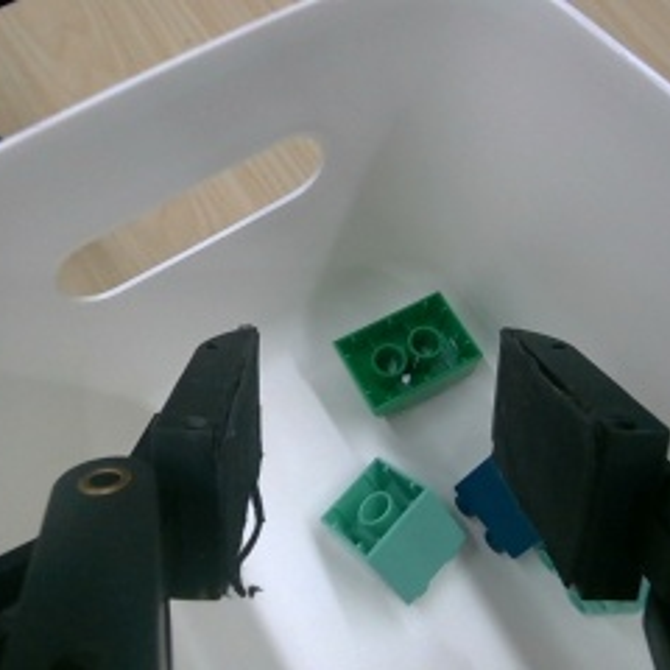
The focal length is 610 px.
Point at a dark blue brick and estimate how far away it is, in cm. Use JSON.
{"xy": [492, 512], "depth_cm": 21.2}
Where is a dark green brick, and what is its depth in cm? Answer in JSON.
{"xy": [406, 350], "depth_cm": 23.1}
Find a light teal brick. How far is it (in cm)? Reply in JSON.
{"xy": [395, 526], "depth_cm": 19.9}
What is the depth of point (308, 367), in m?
0.252
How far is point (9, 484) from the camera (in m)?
0.170
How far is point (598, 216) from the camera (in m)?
0.155
